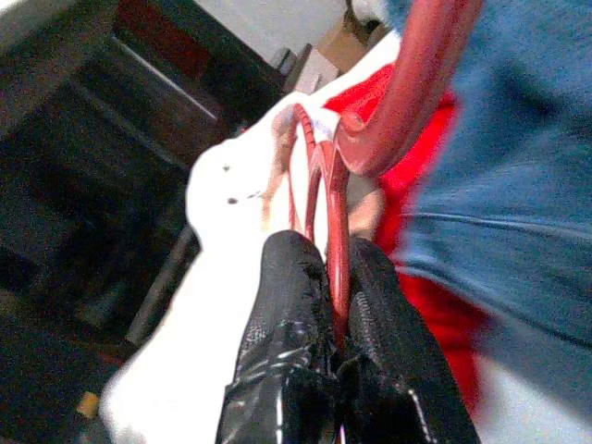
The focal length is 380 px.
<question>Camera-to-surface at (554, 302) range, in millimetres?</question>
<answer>126</answer>
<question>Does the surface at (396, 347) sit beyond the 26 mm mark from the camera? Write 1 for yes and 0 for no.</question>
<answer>1</answer>
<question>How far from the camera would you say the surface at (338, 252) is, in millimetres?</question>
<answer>78</answer>
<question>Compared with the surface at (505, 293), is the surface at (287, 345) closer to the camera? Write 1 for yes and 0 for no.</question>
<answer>1</answer>
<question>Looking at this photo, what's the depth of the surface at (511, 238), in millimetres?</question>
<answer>139</answer>
